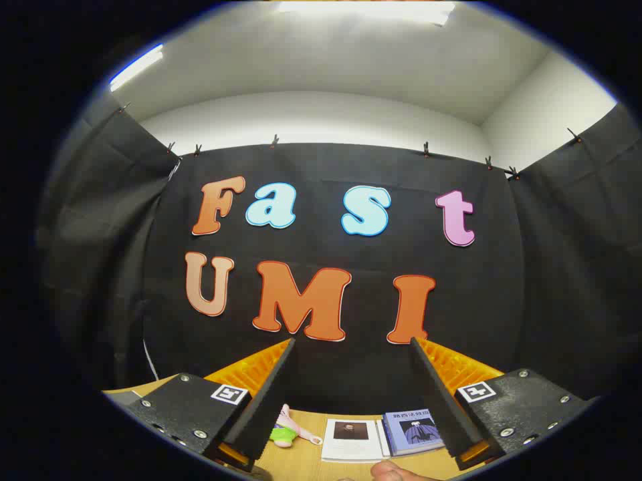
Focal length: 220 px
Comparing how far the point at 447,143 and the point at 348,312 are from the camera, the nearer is the point at 348,312.
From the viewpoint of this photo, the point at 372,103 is 128.2 cm away.
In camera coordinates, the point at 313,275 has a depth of 77.6 cm.
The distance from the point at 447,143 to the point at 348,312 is 133.5 cm.
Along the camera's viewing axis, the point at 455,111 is 126.4 cm out.
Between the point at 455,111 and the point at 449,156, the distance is 101.0 cm.
